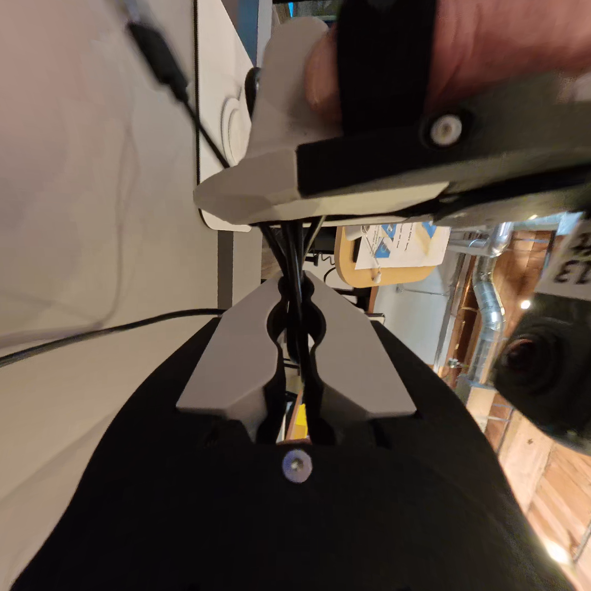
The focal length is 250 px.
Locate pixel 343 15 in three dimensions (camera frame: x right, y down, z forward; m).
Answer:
(0.012, -0.068, 0.061)

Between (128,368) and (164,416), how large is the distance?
168 millimetres

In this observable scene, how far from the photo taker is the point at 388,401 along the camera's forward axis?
0.066 m

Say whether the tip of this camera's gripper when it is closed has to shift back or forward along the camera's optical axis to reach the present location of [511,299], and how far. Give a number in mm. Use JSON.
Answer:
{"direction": "forward", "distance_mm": 3356}

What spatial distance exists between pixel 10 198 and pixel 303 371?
0.158 metres

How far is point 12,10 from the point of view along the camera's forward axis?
0.358ft

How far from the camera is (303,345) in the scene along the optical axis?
11.4 cm

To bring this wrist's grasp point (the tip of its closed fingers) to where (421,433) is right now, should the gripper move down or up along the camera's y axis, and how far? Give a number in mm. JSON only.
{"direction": "down", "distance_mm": 48}

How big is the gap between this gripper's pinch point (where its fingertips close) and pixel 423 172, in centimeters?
10.2

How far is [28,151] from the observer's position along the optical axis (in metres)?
0.120

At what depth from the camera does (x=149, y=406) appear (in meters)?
0.064

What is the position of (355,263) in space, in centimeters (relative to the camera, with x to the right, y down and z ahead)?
(7.4, -4.0, 30.5)

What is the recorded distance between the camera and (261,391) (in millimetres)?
68

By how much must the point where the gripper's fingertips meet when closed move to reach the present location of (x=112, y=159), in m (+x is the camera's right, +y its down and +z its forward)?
(-0.121, -0.074, 0.010)

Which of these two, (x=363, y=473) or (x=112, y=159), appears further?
(x=112, y=159)

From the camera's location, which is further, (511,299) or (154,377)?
(511,299)

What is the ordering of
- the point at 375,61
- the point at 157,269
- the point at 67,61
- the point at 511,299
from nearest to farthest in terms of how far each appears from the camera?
the point at 375,61, the point at 67,61, the point at 157,269, the point at 511,299

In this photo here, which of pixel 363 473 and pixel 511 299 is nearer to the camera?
pixel 363 473

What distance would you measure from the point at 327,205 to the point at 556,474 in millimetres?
4209

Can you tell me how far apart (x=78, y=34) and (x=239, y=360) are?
201 mm

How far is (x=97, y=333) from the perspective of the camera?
0.164 m

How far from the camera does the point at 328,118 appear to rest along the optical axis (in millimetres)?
69

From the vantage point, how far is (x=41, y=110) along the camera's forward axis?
0.405 feet

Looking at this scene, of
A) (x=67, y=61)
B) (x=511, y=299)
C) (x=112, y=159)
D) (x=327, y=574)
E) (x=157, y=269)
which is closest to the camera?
(x=327, y=574)

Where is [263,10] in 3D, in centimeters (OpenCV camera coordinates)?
(-4.9, -42.6, 37.1)

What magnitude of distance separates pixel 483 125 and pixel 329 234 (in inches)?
81.34

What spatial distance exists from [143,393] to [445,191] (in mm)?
103
